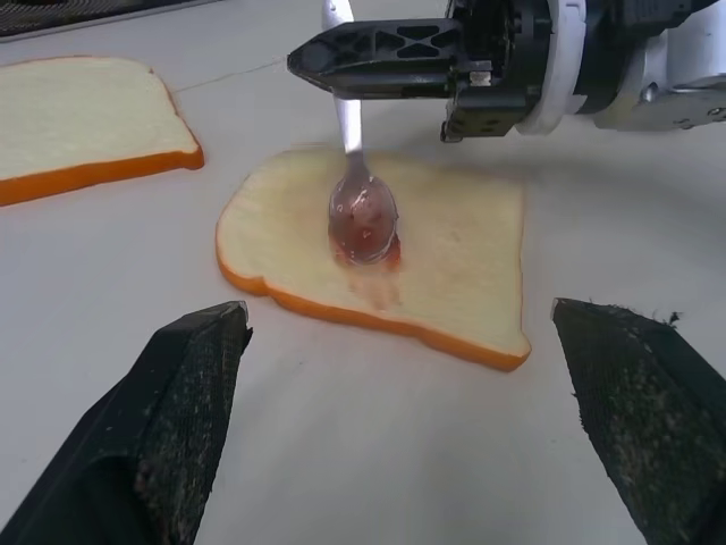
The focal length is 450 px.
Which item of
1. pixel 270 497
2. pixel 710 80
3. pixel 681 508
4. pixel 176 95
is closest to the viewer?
pixel 681 508

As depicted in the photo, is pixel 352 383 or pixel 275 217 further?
pixel 275 217

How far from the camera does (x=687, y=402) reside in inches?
2.38

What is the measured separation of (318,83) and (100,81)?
0.612ft

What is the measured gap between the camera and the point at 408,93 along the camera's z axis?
0.594 feet

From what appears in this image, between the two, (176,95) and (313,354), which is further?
(176,95)

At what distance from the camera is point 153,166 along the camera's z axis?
23.5cm

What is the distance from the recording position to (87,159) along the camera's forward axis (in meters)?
0.223

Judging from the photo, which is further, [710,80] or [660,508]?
[710,80]

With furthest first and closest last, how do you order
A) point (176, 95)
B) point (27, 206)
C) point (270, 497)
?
point (176, 95) > point (27, 206) > point (270, 497)

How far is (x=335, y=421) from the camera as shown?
0.149m

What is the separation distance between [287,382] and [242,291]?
0.047 metres

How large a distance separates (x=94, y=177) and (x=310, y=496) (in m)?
0.193

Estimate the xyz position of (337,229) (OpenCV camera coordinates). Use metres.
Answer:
(-0.009, -0.020, 0.183)

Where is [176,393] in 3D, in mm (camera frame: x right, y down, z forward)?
(-27, 17, 65)

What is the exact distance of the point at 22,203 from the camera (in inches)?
8.46

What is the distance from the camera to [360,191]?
0.590 ft

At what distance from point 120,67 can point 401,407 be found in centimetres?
29.4

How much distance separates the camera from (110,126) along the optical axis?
0.806 ft

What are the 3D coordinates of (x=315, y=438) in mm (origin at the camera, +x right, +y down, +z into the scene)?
(-14, 52, 145)

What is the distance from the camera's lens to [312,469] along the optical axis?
0.450ft

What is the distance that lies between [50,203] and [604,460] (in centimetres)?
25.0

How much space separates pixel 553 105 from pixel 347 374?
0.424 ft
